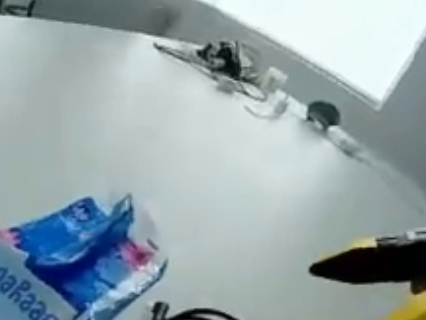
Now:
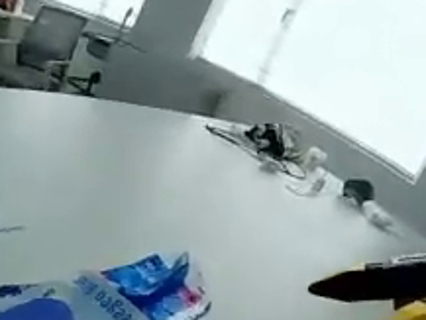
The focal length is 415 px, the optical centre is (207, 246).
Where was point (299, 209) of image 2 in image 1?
[261, 133]
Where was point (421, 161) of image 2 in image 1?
[387, 86]
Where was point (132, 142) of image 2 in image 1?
[66, 60]
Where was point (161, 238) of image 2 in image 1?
[96, 174]
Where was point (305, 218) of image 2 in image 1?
[268, 144]
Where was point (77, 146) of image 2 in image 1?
out of view
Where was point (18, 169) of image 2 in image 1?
out of view
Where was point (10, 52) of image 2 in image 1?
out of view
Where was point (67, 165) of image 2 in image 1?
out of view
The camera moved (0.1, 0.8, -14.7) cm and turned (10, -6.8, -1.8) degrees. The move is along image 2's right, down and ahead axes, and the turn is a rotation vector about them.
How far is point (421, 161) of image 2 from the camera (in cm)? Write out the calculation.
In image 1: (387, 86)
Lens distortion: too large to triangulate
Estimated depth ≈ 202.8 cm
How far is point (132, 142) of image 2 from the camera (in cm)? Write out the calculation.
In image 1: (66, 60)
Lens distortion: too large to triangulate
Estimated depth ≈ 95.4 cm
